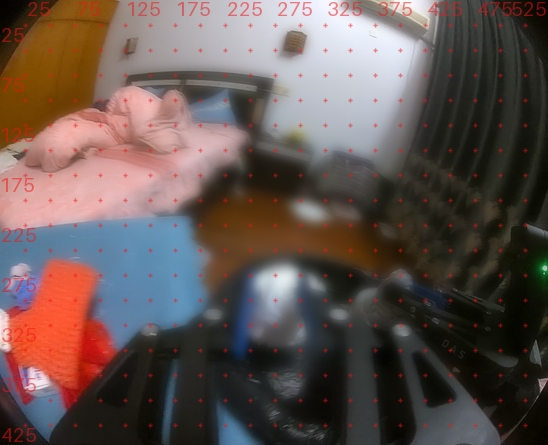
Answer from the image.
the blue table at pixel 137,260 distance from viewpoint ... 0.279 metres
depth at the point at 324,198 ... 1.958 metres
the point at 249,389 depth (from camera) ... 0.149 metres
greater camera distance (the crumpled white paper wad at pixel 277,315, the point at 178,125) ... the point at 178,125
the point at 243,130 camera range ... 1.911 metres
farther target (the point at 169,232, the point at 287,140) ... the point at 287,140
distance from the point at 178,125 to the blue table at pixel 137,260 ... 0.906 metres
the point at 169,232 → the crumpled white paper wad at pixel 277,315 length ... 0.322 metres
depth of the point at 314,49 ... 1.503 metres
